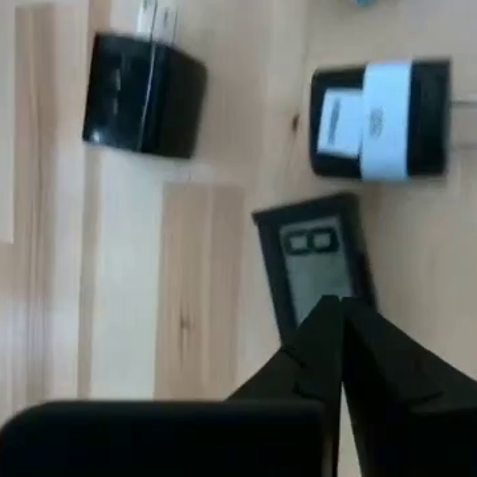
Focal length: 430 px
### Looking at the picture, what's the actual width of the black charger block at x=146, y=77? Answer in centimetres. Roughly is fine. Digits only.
4

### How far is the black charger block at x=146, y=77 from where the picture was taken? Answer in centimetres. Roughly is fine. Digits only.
14

